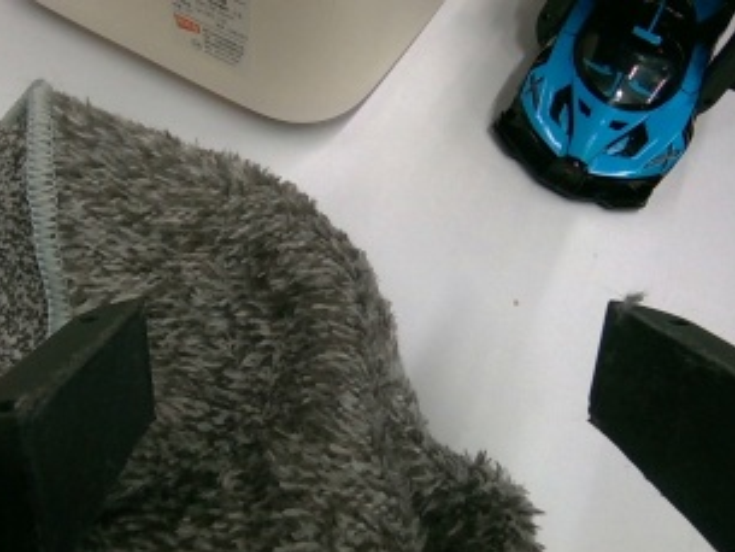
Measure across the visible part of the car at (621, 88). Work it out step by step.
Actual size: about 6.6 cm
Edges: (535, 58), (696, 115)
Apparent size = sqrt((696 - 535)^2 + (115 - 58)^2) = 171 px
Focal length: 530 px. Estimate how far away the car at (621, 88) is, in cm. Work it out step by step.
Distance = focal length * actual size / apparent size = 530 * 6.6 / 171 = 20.5 cm
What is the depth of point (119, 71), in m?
0.207
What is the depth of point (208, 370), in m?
0.117
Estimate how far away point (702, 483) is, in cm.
7.3
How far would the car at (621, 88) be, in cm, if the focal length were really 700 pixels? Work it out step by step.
Distance = focal length * actual size / apparent size = 700 * 6.6 / 171 = 27.0 cm
